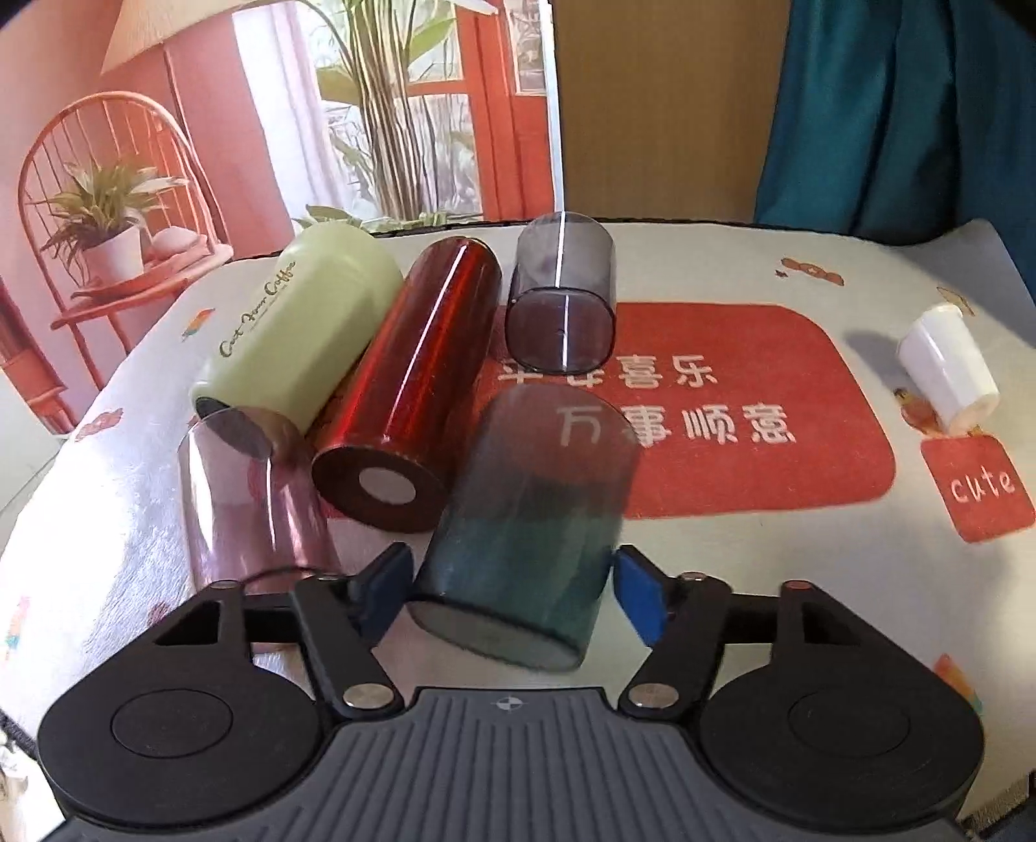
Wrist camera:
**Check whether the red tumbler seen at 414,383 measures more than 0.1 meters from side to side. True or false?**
false

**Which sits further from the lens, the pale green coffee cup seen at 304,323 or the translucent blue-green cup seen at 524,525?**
the pale green coffee cup

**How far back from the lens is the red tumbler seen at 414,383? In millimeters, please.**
approx. 208 millimeters

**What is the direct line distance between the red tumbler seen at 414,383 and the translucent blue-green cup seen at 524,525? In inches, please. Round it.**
approx. 4 inches

